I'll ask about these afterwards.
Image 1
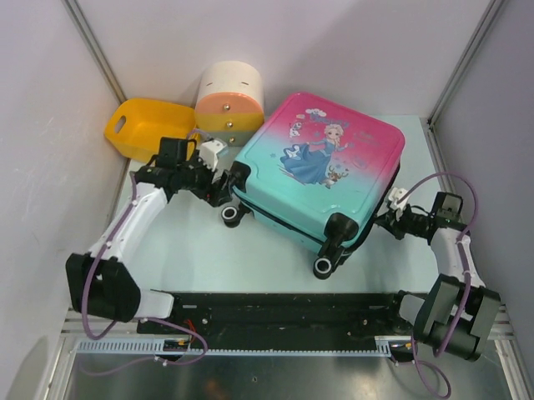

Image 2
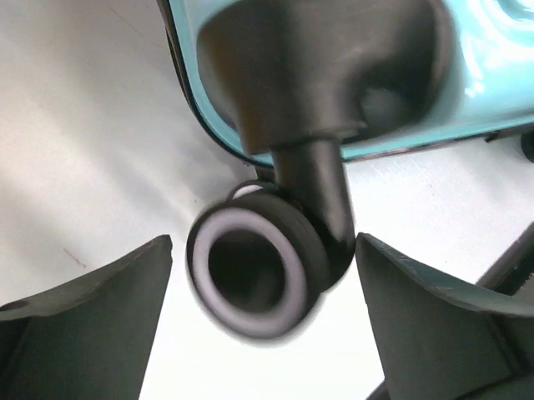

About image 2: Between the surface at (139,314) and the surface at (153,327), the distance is 2 centimeters.
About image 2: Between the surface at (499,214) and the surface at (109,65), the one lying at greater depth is the surface at (499,214).
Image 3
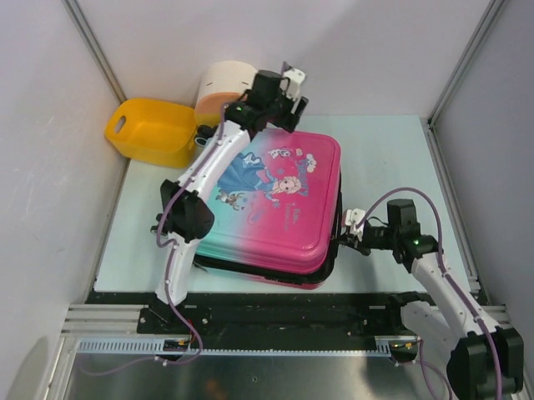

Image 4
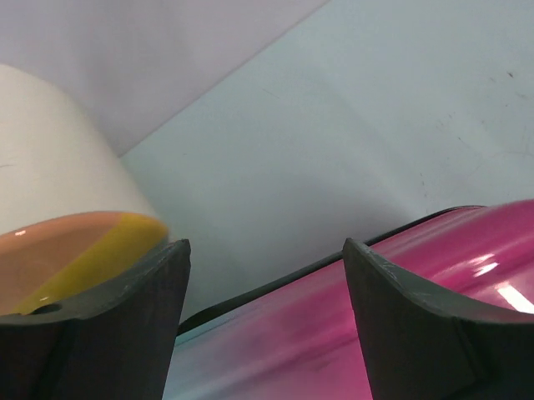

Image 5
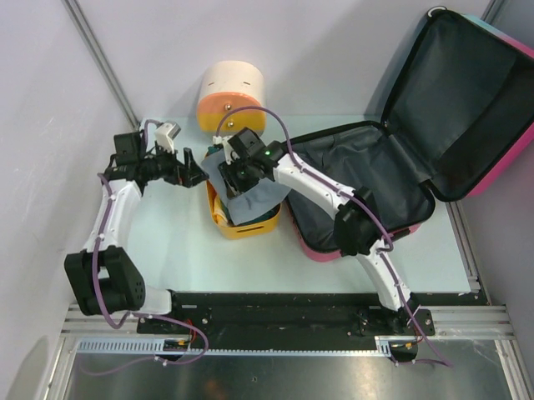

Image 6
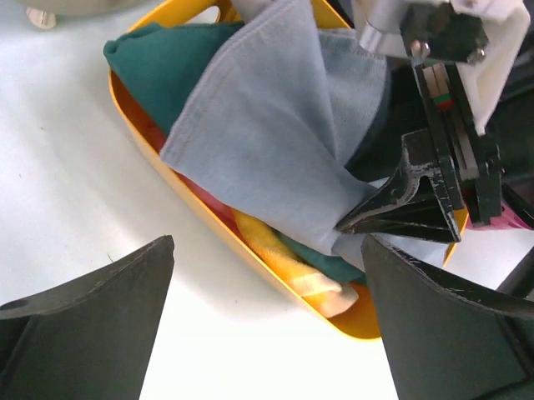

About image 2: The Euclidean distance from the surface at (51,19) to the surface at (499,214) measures 49 centimeters.
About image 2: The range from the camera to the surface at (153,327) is 13 centimeters.
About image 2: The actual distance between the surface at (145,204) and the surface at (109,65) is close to 13 centimeters.
